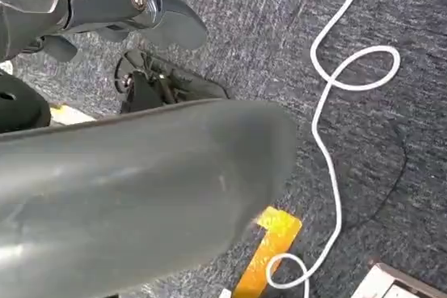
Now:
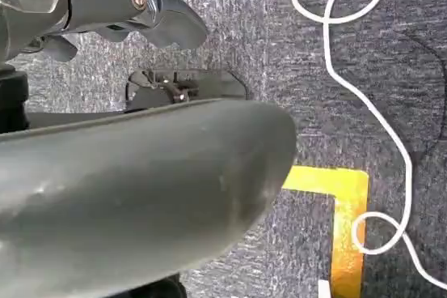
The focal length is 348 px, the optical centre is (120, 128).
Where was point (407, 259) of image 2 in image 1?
[300, 296]
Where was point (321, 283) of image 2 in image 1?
[225, 291]
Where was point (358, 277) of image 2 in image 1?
[256, 297]
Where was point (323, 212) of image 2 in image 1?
[252, 239]
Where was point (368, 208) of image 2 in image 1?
[289, 250]
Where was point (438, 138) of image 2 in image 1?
[370, 218]
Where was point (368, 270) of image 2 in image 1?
[266, 294]
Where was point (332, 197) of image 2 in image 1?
[264, 230]
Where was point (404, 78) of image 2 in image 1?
[370, 159]
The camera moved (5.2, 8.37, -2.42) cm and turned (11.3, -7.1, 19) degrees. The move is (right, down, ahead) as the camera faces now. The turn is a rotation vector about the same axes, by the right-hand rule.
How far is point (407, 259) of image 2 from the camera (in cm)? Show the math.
Same point in image 1: (300, 296)
Lens distortion: too large to triangulate
Estimated depth ~ 57.1 cm
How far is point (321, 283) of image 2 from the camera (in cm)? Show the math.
Same point in image 1: (225, 291)
Lens distortion: small
With the camera's turn undone = (225, 291) rotated by (-11.3, 7.1, -19) degrees = (359, 335)
Parallax in y = 335 - 283 = 52 px
Pixels from centre = 335 - 128 = 207 px
Depth = (focal length * move down - pixels from centre * move ahead) / parallax = (348 * 8.37 - 207 * (-2.42)) / 52 = (2912.76 - (-500.94)) / 52 = 3413.7 / 52 = 65.6 cm
